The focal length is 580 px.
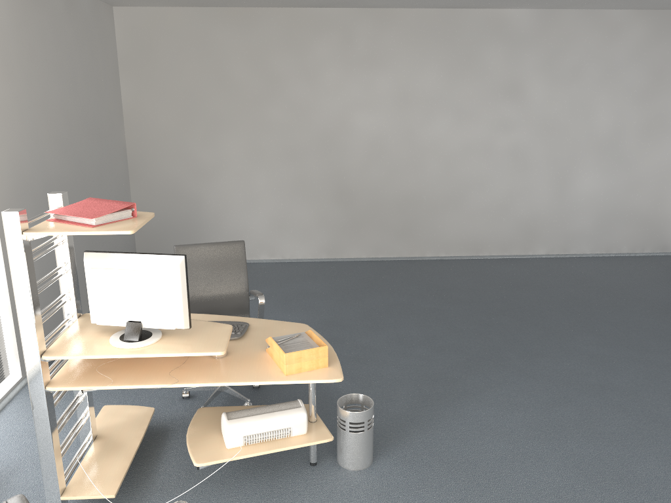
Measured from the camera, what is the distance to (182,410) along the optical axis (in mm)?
3897

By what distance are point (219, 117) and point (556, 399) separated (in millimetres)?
4812

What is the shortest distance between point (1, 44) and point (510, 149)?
544cm

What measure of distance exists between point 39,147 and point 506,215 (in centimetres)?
530

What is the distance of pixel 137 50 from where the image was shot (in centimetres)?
660

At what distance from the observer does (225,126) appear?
688 centimetres

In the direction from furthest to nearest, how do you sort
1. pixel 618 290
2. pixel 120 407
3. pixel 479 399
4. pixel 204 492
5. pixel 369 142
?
pixel 369 142, pixel 618 290, pixel 479 399, pixel 120 407, pixel 204 492

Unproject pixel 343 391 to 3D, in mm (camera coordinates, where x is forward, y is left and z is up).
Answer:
(4143, -58, -997)

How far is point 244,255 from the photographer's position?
4.09 metres

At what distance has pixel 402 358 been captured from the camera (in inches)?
183

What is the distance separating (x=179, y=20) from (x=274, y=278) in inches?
122

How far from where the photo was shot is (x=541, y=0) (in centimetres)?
615

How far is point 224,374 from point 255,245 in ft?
14.8

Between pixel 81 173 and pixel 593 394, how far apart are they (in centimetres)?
476

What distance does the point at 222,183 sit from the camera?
705 cm

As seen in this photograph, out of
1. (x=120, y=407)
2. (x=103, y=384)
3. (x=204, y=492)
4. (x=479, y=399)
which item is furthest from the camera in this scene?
(x=479, y=399)

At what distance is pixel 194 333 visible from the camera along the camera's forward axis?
115 inches

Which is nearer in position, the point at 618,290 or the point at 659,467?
the point at 659,467

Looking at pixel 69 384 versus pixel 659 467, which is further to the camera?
pixel 659 467

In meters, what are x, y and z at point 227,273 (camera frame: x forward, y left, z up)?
(4.05, 0.75, -0.15)

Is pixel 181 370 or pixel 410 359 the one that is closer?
pixel 181 370

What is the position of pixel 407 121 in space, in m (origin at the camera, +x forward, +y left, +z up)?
(6.98, -0.86, 1.56)

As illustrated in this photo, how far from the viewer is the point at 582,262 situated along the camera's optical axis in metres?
7.26
